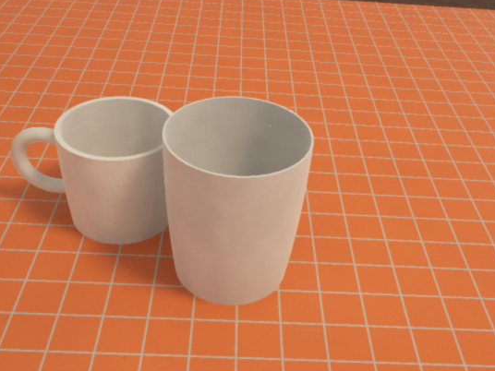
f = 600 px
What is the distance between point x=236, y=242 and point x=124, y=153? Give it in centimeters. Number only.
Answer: 16
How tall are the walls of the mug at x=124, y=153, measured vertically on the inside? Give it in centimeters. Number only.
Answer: 6
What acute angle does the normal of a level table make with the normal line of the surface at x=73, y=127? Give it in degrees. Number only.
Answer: 89
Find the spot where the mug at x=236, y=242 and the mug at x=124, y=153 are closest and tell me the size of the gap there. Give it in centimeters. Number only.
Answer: 1
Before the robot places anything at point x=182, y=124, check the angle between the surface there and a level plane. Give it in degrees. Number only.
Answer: 90
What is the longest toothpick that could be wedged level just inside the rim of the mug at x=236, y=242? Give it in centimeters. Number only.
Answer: 8
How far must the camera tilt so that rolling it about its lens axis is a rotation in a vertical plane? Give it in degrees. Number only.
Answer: 37
